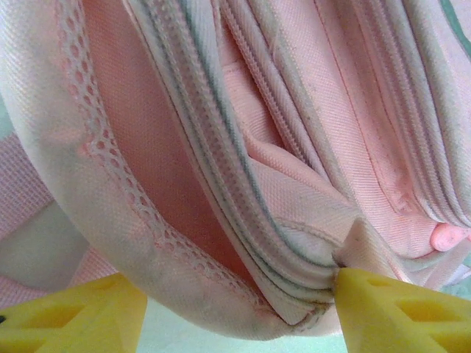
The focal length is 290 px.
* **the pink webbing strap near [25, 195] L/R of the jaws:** left
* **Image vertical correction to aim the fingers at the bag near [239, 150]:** up
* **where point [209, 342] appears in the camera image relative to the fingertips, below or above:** below
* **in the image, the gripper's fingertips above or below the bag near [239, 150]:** below
